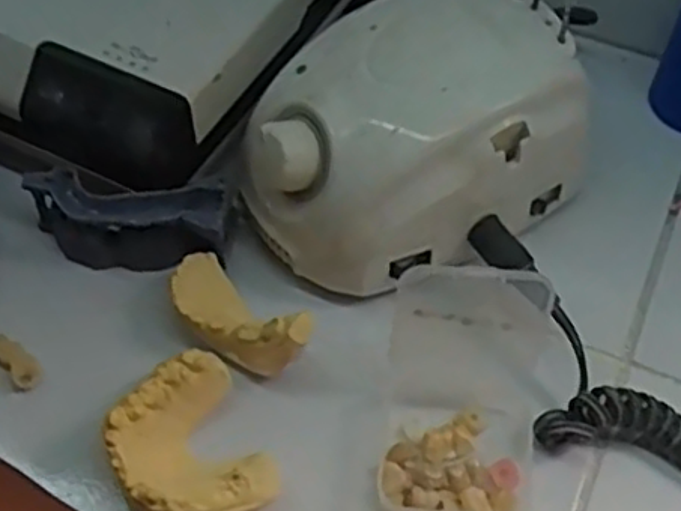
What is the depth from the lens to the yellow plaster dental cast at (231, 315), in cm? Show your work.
Edge pixels: (170, 277), (296, 356)
Actual span across the view ≈ 6.0 cm
Span in pixels = √((296 − 170)² + (356 − 277)²) = 149 px
Focal length ≈ 890 px
Depth = focal length × actual span / span in pixels = 890 × 6.0 / 149 = 35.8 cm
